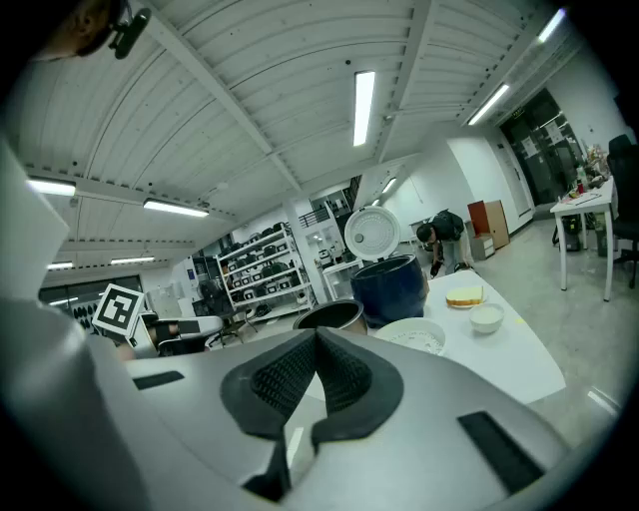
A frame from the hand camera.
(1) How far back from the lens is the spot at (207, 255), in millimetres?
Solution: about 5704 millimetres
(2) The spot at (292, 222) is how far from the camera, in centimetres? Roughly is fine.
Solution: about 357 centimetres
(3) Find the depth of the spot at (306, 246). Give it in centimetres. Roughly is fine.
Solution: about 354 centimetres
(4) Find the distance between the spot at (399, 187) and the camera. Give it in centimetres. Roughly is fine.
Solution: about 450 centimetres
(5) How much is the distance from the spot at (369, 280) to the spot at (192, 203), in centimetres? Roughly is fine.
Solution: about 341 centimetres
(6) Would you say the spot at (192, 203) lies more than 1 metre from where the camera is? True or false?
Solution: true
